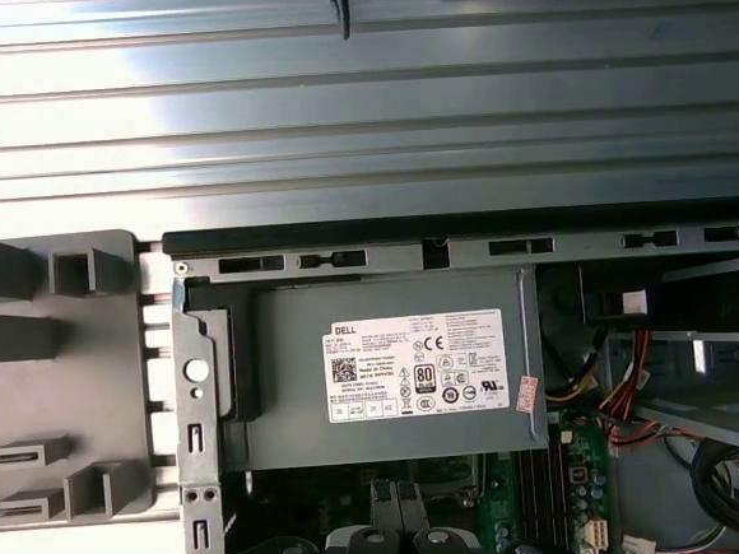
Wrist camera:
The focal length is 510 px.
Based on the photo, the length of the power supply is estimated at 12 cm.
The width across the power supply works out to 8 cm.
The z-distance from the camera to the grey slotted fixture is 36 cm.
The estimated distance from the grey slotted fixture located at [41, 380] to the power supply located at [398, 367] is 29 cm.
